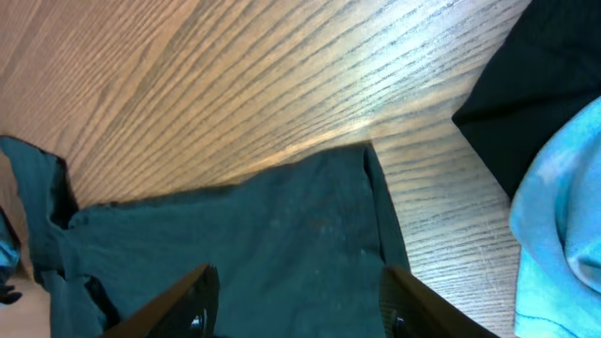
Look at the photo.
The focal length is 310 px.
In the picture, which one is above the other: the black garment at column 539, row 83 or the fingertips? the black garment at column 539, row 83
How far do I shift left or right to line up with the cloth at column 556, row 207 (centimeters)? right by 12.2
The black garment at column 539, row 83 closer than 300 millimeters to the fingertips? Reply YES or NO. YES
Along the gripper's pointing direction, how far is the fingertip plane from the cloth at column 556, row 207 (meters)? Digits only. 0.051
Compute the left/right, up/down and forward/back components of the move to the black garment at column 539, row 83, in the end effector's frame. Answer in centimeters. right by 10.8; up by 5.0; forward by 6.7
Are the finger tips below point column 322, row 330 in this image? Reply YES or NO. NO
